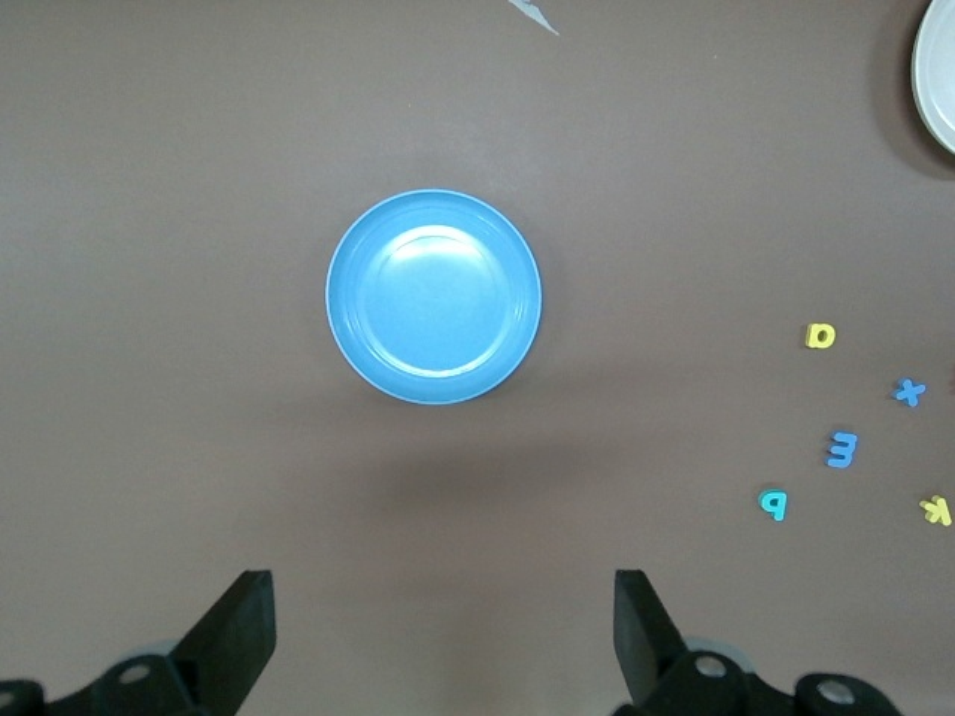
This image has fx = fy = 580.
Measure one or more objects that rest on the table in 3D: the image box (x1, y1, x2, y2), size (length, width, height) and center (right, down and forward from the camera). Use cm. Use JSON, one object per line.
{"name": "blue plate", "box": [325, 189, 542, 404], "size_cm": [19.3, 19.2, 1.7], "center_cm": [-4.0, -5.6, 54.7]}

